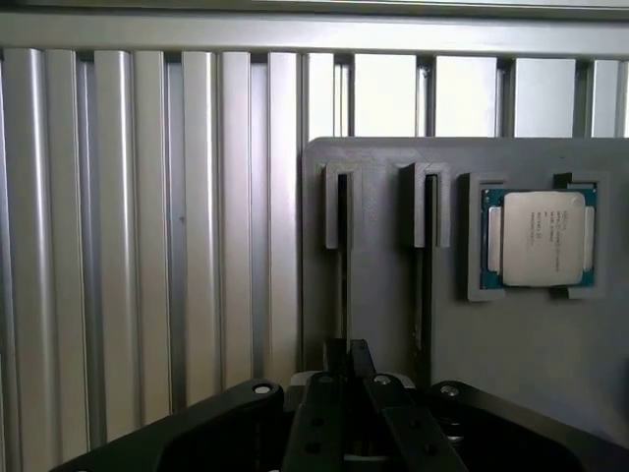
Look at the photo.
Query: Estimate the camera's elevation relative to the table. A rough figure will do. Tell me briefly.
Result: It's 187 millimetres up.
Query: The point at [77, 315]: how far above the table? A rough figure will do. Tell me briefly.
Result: It's 0 millimetres up.
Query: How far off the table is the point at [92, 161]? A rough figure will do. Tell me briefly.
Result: It's 0 millimetres up.
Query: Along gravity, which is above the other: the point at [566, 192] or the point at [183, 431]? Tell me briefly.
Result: The point at [183, 431] is higher.
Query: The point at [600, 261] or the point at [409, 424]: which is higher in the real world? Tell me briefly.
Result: It's the point at [409, 424].
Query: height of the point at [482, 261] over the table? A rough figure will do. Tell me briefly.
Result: Its height is 18 millimetres.
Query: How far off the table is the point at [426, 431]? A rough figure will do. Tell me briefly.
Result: Its height is 111 millimetres.
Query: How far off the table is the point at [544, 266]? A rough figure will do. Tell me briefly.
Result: Its height is 22 millimetres.
